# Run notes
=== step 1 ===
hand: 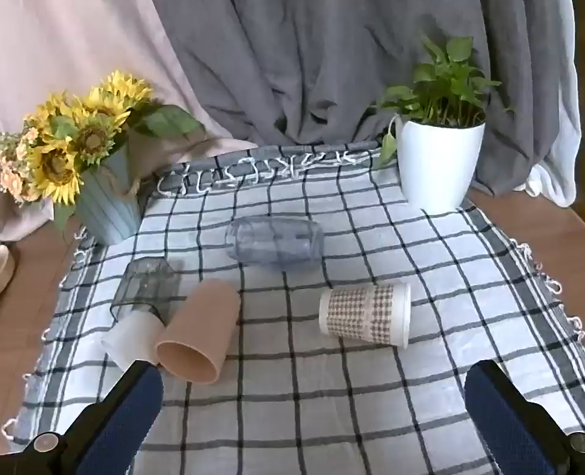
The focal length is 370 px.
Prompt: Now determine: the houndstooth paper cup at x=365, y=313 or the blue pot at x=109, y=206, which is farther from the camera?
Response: blue pot

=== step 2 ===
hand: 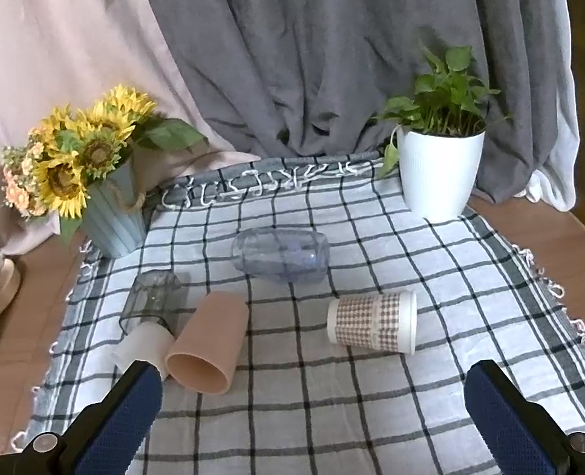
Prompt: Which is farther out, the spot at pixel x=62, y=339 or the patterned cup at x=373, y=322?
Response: spot at pixel x=62, y=339

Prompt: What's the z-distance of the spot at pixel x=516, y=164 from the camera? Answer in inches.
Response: 21.3

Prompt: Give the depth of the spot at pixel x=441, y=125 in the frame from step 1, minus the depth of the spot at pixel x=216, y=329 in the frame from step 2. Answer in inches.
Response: 4.5

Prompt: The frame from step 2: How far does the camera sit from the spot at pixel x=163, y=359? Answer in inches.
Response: 14.7

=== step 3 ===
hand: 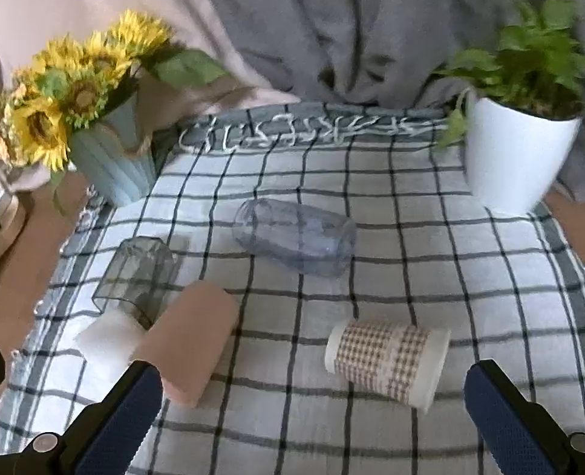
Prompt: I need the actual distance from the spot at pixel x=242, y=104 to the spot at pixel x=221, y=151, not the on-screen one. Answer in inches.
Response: 3.4

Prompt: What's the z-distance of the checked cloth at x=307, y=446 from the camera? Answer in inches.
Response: 10.8

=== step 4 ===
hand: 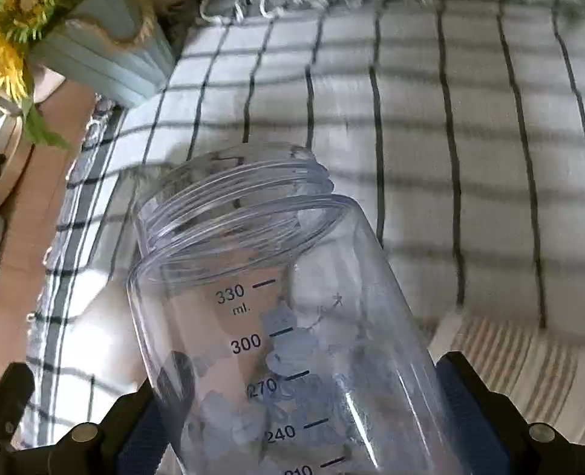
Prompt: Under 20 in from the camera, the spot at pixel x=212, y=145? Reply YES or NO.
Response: YES

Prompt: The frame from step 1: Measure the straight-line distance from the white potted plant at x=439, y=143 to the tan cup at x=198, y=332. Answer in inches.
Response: 15.3

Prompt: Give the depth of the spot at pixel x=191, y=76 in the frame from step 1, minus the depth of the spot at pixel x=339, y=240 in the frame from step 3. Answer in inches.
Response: 8.4

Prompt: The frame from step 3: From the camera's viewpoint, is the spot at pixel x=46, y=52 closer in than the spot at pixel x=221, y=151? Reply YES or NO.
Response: YES

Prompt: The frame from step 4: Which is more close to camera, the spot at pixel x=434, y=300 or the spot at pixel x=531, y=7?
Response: spot at pixel x=434, y=300

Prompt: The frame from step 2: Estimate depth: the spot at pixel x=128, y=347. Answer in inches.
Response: 14.3

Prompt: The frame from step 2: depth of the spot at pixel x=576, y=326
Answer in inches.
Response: 14.1

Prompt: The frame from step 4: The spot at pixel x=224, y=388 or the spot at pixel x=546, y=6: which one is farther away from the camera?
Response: spot at pixel x=546, y=6

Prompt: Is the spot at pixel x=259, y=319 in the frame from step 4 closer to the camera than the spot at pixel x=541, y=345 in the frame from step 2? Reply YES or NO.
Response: YES

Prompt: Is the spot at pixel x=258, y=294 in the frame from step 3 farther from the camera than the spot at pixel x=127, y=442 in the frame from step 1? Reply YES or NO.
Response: YES

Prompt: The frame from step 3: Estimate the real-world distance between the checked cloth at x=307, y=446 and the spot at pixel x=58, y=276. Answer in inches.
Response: 16.1

